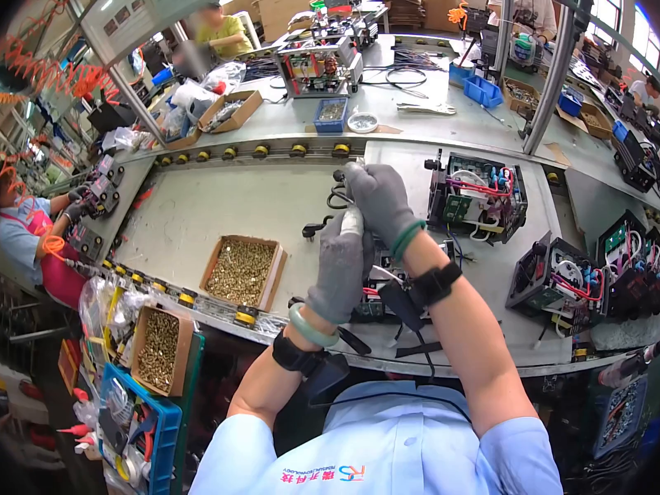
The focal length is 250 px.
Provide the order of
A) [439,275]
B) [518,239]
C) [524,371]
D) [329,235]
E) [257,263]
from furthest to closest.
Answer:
[257,263]
[518,239]
[524,371]
[329,235]
[439,275]

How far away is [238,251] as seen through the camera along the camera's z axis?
695 millimetres

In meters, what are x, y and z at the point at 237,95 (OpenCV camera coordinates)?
(-0.434, -0.712, 0.971)

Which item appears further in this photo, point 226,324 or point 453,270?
point 226,324

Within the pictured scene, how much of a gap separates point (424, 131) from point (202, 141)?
871 millimetres

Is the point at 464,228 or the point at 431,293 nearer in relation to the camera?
the point at 431,293

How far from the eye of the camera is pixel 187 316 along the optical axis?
56.2 centimetres

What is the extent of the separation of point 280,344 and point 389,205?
0.208 m

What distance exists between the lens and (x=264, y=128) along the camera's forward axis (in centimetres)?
84.9

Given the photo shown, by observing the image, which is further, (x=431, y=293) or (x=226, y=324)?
(x=226, y=324)

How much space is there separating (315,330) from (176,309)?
499mm

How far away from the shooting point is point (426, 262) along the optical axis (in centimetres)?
26.3

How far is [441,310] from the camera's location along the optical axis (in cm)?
25.8

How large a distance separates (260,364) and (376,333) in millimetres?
267

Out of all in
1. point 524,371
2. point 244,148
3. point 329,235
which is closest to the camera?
point 329,235

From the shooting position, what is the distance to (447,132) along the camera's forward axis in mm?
678

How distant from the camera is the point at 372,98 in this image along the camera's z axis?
2.736 ft

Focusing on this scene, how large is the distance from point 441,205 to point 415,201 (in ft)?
0.474

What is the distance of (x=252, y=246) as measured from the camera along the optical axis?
2.276 ft

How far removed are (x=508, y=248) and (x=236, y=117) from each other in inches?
39.35

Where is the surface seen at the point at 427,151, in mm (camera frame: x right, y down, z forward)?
(286, -280, 663)

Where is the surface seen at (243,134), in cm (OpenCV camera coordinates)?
(-33.4, -43.7, 86.7)

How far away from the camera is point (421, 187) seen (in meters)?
0.612
